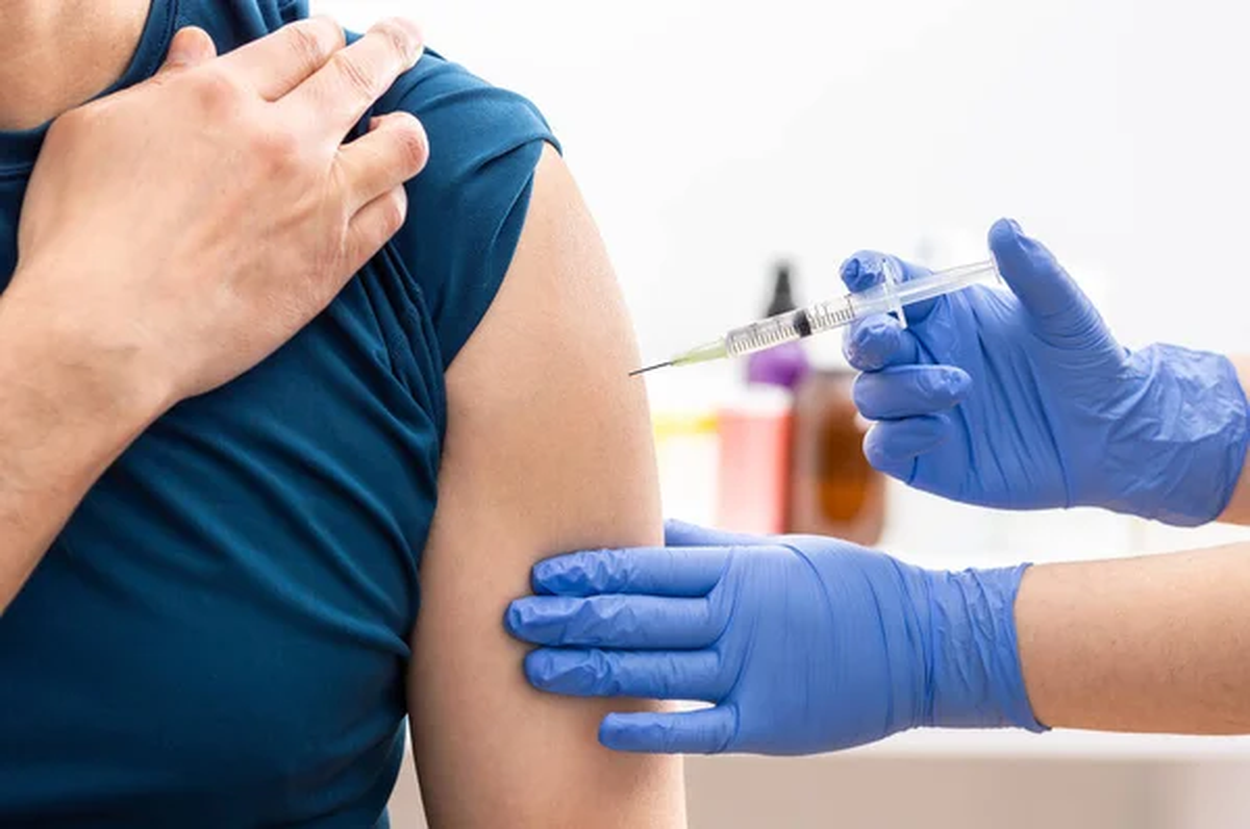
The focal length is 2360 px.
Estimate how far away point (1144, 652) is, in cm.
99.8
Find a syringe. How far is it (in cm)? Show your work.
Pixel: (834, 313)
Edges: (630, 375), (996, 267)
Size in the image = sqrt((996 - 630)^2 + (375 - 267)^2) = 382 px
True size: about 16.5 cm
Distance from the camera = focal length * true size / size in the image = 2360 * 16.5 / 382 = 101.9 cm
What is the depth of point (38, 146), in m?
0.873
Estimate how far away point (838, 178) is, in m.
1.615
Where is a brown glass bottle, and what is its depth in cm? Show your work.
Pixel: (832, 465)
Edges: (819, 371), (846, 540)
Size in the image = sqrt((846 - 819)^2 + (540 - 371)^2) = 171 px
True size: about 10.6 cm
Distance from the camera = focal length * true size / size in the image = 2360 * 10.6 / 171 = 146.3 cm
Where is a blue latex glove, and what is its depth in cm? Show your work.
Pixel: (773, 644)
Edges: (507, 623), (1015, 657)
Size in the image = sqrt((1015 - 507)^2 + (657 - 623)^2) = 509 px
True size: about 21.6 cm
Distance from the camera = focal length * true size / size in the image = 2360 * 21.6 / 509 = 100.1 cm
